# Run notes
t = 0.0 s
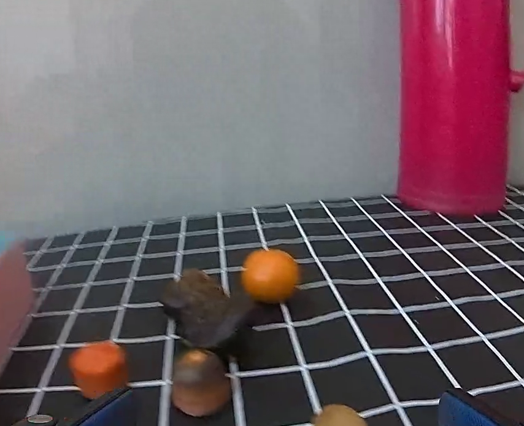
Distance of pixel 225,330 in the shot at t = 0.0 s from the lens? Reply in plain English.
Pixel 225,330 in the shot at t = 0.0 s lies at roughly 24.8 centimeters from the camera.

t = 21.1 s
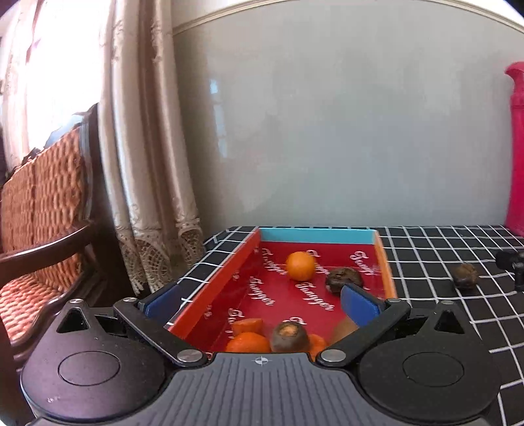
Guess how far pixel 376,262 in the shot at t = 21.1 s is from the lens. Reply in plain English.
Pixel 376,262 in the shot at t = 21.1 s lies at roughly 29.5 centimeters from the camera.

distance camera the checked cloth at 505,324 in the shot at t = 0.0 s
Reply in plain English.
The depth of the checked cloth at 505,324 in the shot at t = 0.0 s is 27.1 centimeters.

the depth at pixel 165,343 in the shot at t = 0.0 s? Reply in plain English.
The camera is separated from pixel 165,343 in the shot at t = 0.0 s by 28.2 centimeters.

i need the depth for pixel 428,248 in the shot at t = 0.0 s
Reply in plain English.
Pixel 428,248 in the shot at t = 0.0 s appears at a camera distance of 39.6 centimeters.

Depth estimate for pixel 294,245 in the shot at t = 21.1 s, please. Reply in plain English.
Pixel 294,245 in the shot at t = 21.1 s lies at roughly 35.3 centimeters from the camera.

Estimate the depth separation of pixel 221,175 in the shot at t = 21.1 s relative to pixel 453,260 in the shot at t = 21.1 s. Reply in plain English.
Pixel 221,175 in the shot at t = 21.1 s is more remote from the camera than pixel 453,260 in the shot at t = 21.1 s by 28.1 centimeters.

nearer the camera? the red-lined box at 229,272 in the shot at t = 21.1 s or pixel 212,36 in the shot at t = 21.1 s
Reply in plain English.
Looking at the red-lined box at 229,272 in the shot at t = 21.1 s and pixel 212,36 in the shot at t = 21.1 s, what sits nearer the lens is the red-lined box at 229,272 in the shot at t = 21.1 s.

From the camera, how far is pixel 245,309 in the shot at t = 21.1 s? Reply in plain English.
Pixel 245,309 in the shot at t = 21.1 s lies at roughly 27.5 centimeters from the camera.

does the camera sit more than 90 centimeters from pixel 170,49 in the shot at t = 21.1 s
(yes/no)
no

